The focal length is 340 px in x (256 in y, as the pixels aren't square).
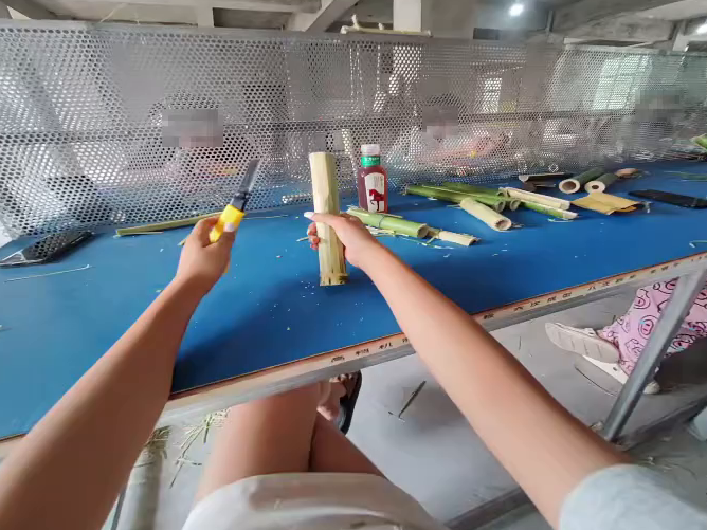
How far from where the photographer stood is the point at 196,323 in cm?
39.8

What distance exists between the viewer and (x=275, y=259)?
1.837ft

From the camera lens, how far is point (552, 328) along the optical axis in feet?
5.071

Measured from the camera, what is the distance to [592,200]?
2.504 feet

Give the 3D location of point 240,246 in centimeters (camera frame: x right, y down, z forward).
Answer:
(-20.8, -5.0, 62.4)

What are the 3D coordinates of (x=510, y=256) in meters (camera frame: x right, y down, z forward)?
(0.246, -0.020, 0.529)

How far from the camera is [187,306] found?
1.157 ft

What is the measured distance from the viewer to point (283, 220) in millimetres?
758

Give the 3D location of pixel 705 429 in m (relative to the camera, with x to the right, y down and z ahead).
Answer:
(1.093, 0.661, 1.179)

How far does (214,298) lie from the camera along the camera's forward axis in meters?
0.452

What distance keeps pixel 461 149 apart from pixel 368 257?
1325mm

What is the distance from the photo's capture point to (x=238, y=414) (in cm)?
47.7

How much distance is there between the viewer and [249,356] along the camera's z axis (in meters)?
0.349
